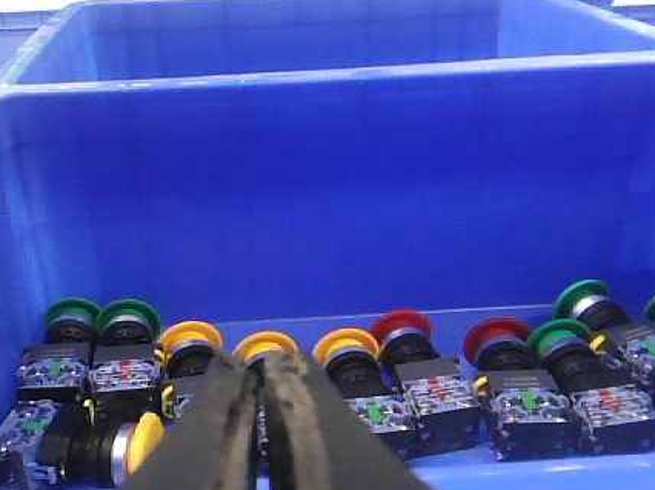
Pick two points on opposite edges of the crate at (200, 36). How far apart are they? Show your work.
True span ≈ 43.0 cm
Opposite edges: (23, 45), (612, 14)
Apparent span = √((612 - 23)² + (45 - 14)²) = 590 px
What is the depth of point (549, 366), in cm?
40.1
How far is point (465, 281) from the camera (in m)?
0.479
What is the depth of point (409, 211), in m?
0.455
